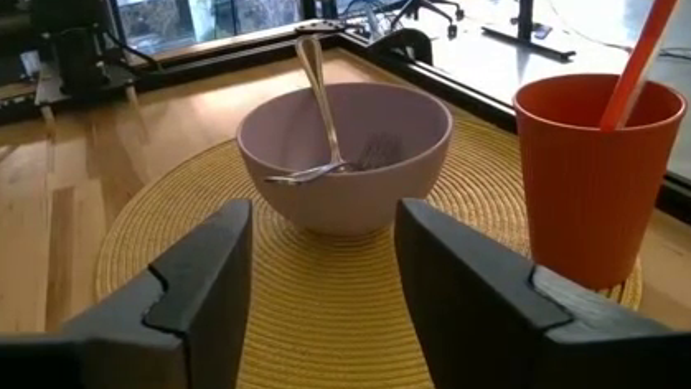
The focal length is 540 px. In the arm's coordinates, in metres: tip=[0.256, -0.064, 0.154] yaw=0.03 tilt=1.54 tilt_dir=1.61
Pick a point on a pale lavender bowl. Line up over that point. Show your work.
Pale lavender bowl: pixel (342, 206)
Where the gripper would land: below the image
Error right in the image ≈ 0.010 m
Error up in the image ≈ 0.175 m
Image right, in the arm's axes = (cos(yaw), sin(yaw)) = (cos(0.03), sin(0.03)) = (1.000, 0.030)
Image up, in the arm's axes = (-sin(yaw), cos(yaw)) = (-0.030, 1.000)
Move = error right * image right + error up * image up = 0.010 * (1.000, 0.030) + 0.175 * (-0.030, 1.000) = (0.005, 0.175) m
Goal = tip + move = (0.256, -0.064) + (0.005, 0.175) = (0.261, 0.111) m
Length of the move = sqrt(0.005^2 + 0.175^2) = 0.175 m
Lined up before the move (within 0.02 m)? 0.175 >= 0.02, so no
